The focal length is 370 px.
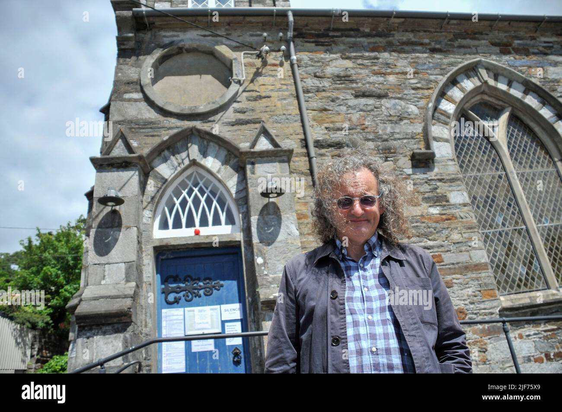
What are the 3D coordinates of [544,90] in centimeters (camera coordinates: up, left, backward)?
(210, -482, -678)

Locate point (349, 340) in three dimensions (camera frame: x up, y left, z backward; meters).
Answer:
(-0.56, -0.28, -1.54)

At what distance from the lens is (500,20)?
282 inches

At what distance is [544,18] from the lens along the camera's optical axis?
23.7 ft

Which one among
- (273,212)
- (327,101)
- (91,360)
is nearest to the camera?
(91,360)

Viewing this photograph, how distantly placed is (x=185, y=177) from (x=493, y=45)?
6.32 m

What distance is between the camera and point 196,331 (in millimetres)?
4949

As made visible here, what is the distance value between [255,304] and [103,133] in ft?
11.4

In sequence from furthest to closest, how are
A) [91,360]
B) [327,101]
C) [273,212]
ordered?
[327,101], [273,212], [91,360]

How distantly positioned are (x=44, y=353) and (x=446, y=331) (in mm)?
22385

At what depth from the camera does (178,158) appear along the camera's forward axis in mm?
5578

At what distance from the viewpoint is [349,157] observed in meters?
2.05

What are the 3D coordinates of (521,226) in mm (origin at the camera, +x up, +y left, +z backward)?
(-343, -4018, -6199)

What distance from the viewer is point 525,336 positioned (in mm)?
5359

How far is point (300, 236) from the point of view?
532cm

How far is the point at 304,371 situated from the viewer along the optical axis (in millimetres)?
1582

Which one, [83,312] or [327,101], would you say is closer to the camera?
[83,312]

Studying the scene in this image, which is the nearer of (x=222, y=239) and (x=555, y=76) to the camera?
(x=222, y=239)

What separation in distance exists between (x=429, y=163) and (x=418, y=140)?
1.42 feet

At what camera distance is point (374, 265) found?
1.80m

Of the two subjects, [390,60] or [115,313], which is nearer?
[115,313]

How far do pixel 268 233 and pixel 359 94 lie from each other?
301cm

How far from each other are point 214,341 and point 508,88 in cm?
672
